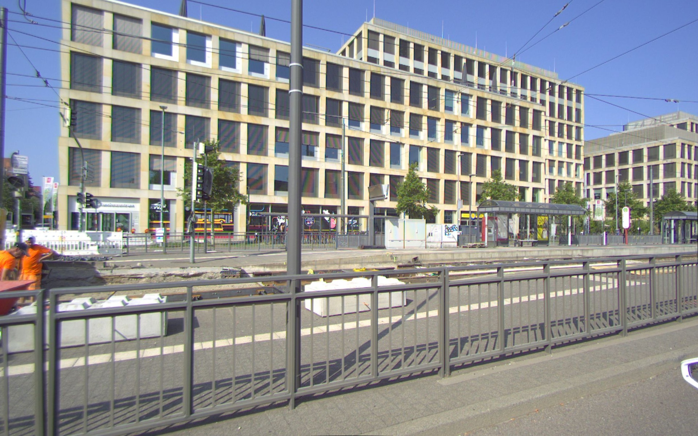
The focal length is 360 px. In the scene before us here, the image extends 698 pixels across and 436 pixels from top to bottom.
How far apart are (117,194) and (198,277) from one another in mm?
22631

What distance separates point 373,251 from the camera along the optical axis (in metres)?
16.6

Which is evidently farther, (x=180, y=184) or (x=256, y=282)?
(x=180, y=184)

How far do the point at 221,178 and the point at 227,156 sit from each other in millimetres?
7293

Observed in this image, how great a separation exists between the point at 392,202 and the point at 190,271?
31165mm

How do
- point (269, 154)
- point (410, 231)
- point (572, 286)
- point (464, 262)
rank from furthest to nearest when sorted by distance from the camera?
point (269, 154) → point (410, 231) → point (464, 262) → point (572, 286)

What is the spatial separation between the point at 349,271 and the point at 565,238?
69.7 feet

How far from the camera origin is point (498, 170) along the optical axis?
50.2 m

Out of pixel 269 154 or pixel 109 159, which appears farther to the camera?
pixel 269 154

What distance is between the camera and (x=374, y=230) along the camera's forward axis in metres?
21.0

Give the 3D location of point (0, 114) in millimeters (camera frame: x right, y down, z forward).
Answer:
(-20285, -5895, 20702)

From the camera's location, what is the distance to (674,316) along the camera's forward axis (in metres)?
5.35

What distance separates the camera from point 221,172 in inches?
1075

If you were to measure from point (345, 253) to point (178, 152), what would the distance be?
23388 millimetres

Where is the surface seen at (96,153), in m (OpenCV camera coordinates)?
(-21.07, -5.30, 29.54)

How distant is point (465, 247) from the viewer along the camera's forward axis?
20.4 m

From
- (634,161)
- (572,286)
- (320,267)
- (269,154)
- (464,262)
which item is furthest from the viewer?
(634,161)

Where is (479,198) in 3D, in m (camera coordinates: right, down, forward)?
(14.48, -2.35, 40.58)

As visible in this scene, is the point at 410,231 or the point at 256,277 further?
the point at 410,231

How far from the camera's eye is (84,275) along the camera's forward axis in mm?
12002

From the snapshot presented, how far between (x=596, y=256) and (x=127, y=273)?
23001 millimetres

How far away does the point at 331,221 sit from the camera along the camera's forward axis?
38865mm

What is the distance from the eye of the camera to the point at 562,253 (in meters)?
21.0
